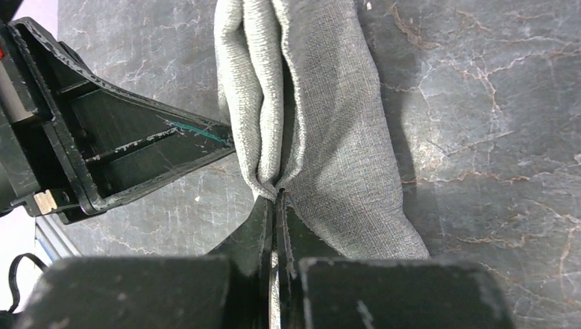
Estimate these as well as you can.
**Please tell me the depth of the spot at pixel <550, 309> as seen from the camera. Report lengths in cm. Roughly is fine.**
12 cm.

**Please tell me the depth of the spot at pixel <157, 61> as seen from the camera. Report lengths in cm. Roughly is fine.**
28 cm.

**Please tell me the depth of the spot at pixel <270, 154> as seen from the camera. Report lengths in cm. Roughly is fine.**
13 cm.

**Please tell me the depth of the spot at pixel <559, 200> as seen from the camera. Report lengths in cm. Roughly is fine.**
12 cm.

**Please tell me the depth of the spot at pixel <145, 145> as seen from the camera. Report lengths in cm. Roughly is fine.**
17 cm.

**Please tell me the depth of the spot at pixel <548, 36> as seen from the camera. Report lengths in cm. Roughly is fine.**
12 cm.

